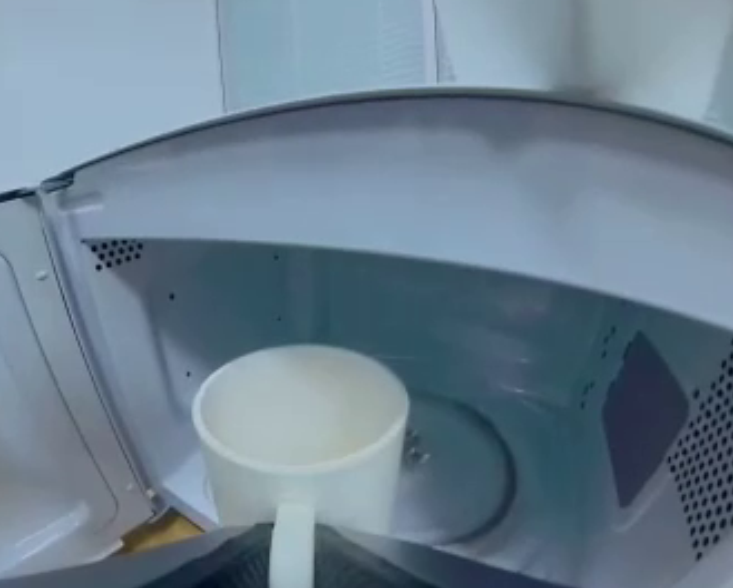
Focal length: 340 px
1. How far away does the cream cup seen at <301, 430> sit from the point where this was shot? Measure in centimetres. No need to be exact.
Depth: 14 cm.
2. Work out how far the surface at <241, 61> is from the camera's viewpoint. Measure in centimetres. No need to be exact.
122 cm from the camera.
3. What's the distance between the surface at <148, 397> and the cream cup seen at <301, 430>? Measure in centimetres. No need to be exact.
roughly 11 cm
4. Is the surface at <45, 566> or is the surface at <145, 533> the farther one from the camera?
The surface at <145, 533> is farther.
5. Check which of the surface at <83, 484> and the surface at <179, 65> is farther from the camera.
The surface at <179, 65>, it's more distant.
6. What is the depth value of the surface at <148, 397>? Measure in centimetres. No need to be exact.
It's about 18 cm away.
